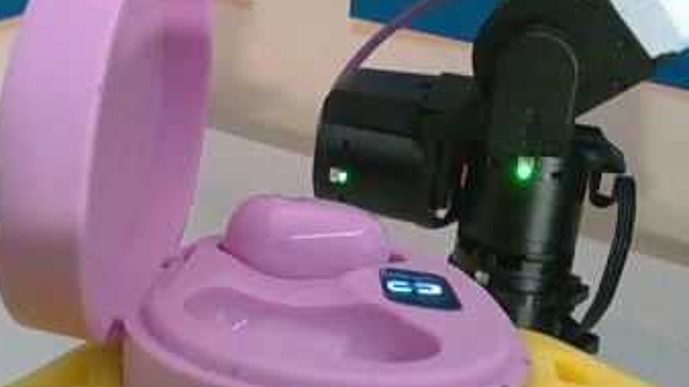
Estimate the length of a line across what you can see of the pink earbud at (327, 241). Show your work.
Real span ≈ 1.9 cm
Edges: (226, 232), (390, 247)
Span in pixels = √((390 - 226)² + (247 - 232)²) = 165 px
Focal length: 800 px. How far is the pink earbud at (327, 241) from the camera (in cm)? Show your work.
Depth = focal length · real span / span in pixels = 800 · 1.9 / 165 = 9.2 cm
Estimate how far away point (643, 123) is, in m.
0.709
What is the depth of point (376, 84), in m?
0.390
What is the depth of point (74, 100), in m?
0.062
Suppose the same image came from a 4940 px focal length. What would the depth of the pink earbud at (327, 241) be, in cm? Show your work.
Depth = focal length · real span / span in pixels = 4940 · 1.9 / 165 = 56.9 cm
